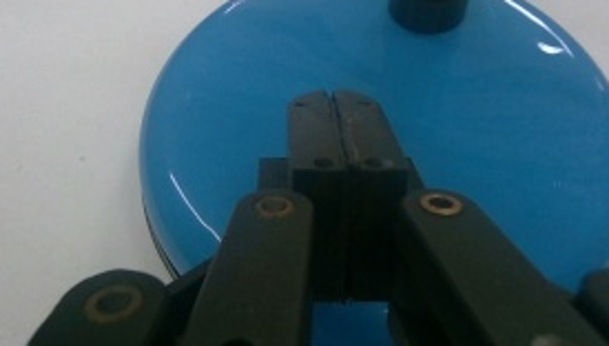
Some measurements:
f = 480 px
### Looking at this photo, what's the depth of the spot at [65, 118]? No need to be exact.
0.17 meters

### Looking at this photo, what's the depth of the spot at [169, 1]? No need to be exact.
0.20 meters

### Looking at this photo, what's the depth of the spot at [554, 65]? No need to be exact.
0.14 meters

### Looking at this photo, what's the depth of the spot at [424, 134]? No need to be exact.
0.13 meters

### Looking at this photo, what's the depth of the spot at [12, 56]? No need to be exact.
0.18 meters

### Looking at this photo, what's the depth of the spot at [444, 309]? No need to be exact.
0.06 meters

